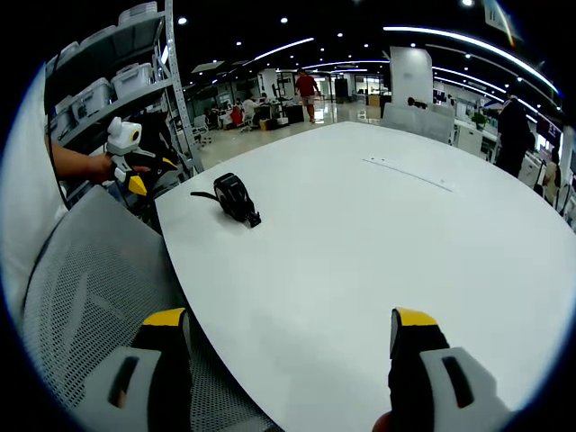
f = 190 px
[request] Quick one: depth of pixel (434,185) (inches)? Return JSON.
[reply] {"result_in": 15.1}
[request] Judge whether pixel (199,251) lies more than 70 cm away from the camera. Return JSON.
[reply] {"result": false}
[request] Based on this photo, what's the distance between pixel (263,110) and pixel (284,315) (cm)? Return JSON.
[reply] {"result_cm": 501.1}
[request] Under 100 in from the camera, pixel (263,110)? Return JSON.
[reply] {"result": false}
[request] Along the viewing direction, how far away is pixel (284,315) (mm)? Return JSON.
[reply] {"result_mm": 210}
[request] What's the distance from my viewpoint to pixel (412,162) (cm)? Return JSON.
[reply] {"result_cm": 50.1}
